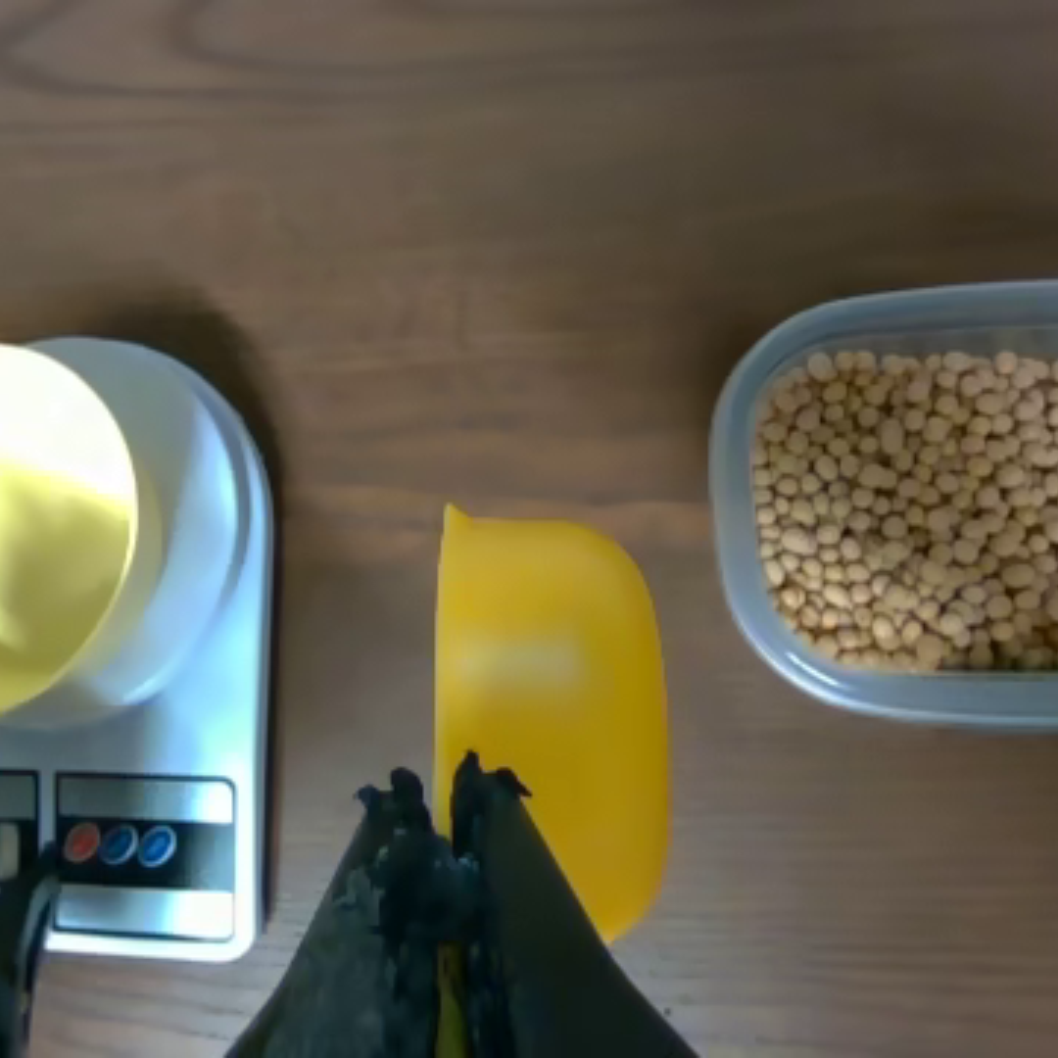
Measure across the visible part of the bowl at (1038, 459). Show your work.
Real size ≈ 12.1 cm
Endpoints: (1038, 283), (1038, 727)
Apparent size = 727 − 283 = 444 px
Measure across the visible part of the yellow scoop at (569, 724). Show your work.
Real size ≈ 2.8 cm
Endpoints: (436, 724), (665, 724)
Apparent size = 665 − 436 = 229 px
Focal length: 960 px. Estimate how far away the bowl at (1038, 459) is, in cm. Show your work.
Depth = focal length × real size / apparent size = 960 × 12.1 / 444 = 26.2 cm
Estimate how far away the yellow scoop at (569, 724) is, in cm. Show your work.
Depth = focal length × real size / apparent size = 960 × 2.8 / 229 = 11.7 cm
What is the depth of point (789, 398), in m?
0.278
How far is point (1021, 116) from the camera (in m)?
0.348
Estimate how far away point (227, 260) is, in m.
0.391
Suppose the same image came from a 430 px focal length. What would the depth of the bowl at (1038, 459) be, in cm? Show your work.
Depth = focal length × real size / apparent size = 430 × 12.1 / 444 = 11.7 cm
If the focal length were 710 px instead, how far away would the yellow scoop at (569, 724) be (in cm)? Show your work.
Depth = focal length × real size / apparent size = 710 × 2.8 / 229 = 8.7 cm
